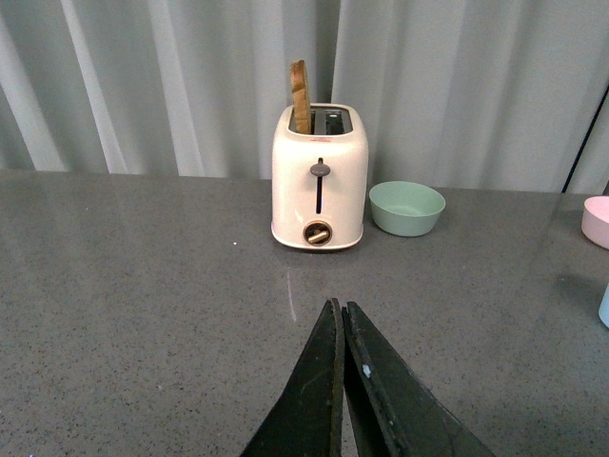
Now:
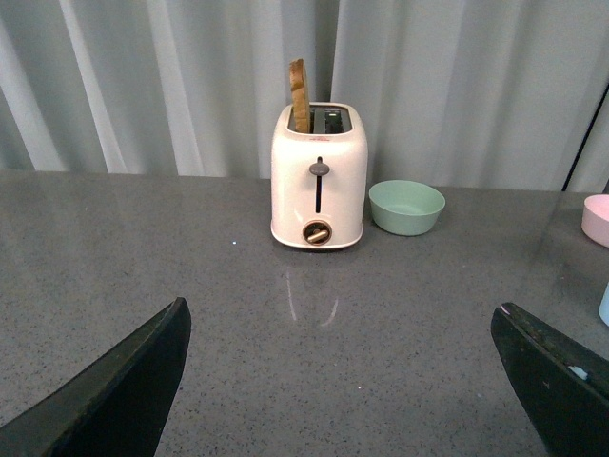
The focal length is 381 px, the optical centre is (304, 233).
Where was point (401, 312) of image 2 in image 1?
[401, 313]
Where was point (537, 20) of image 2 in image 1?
[537, 22]
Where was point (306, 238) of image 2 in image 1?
[307, 239]
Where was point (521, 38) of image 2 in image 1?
[522, 40]
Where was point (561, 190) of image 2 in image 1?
[561, 192]
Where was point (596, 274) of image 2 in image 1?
[595, 276]
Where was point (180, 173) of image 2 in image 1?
[180, 174]
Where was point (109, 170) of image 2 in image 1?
[110, 171]
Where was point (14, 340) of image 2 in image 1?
[15, 339]
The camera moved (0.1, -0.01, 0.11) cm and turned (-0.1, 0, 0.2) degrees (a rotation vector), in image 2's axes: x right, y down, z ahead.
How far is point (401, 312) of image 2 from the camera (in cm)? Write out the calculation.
Same point in image 1: (401, 313)
Lens distortion: small
Corrected for the turn = (401, 313) rotated by (0.1, 0, -0.2) degrees = (401, 312)
Disparity in x = 401 - 401 = 0 px, too small to triangulate
Depth by eye ≈ 44.9 cm
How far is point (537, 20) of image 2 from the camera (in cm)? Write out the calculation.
Same point in image 1: (537, 22)
Lens distortion: small
Corrected for the turn = (537, 22) rotated by (0.1, 0, -0.2) degrees = (536, 20)
Disparity in x = 536 - 537 = -1 px, too small to triangulate
Depth by eye ≈ 59.5 cm
